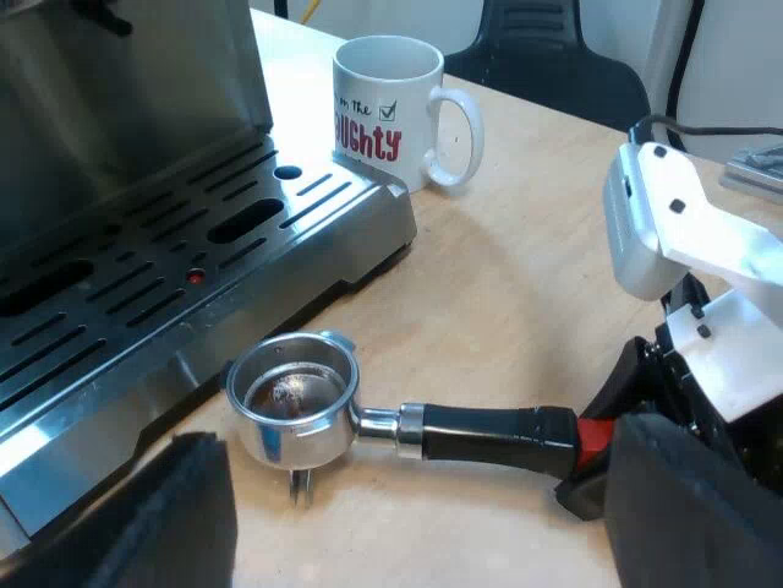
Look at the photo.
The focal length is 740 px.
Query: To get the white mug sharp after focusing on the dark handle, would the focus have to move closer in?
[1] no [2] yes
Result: 1
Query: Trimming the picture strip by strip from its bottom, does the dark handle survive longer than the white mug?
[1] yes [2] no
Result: 2
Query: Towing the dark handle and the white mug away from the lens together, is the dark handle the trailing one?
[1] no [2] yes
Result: 2
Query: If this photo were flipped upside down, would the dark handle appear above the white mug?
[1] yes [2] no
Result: 1
